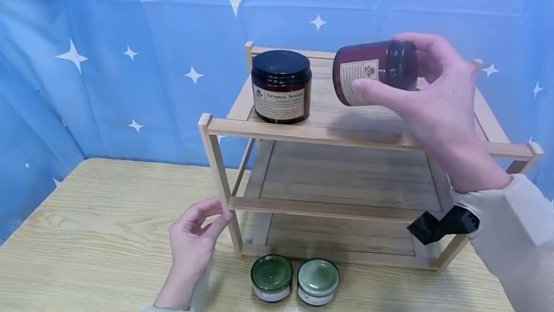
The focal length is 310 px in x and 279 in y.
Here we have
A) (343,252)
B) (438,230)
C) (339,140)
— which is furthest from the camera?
(343,252)

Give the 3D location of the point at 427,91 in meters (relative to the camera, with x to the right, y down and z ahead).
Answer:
(0.120, -0.057, 0.241)

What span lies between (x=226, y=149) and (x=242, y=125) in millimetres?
338

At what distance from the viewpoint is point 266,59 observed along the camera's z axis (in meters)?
0.316

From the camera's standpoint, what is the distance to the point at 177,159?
715 millimetres

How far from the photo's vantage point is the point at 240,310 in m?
0.463

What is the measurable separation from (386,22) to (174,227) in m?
0.446

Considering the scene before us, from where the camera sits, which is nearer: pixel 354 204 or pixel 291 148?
pixel 354 204

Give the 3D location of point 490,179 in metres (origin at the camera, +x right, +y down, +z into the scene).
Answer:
(0.166, 0.020, 0.224)

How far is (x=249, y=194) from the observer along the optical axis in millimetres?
445

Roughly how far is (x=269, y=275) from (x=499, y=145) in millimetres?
349

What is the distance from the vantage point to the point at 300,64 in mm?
311

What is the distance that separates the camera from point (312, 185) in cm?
45.5

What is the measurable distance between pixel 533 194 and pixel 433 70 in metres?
0.143

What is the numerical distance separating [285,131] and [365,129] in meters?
0.084

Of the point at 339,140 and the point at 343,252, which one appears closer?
the point at 339,140

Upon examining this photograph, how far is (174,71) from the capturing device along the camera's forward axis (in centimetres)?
59.0

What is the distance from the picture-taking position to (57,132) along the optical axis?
0.701m

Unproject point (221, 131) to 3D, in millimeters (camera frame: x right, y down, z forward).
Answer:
(-55, -27, 332)

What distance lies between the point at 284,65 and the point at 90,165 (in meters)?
0.589

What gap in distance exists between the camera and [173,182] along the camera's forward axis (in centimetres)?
68.0

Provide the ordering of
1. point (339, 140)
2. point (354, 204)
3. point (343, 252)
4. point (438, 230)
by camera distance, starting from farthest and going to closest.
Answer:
1. point (343, 252)
2. point (354, 204)
3. point (339, 140)
4. point (438, 230)
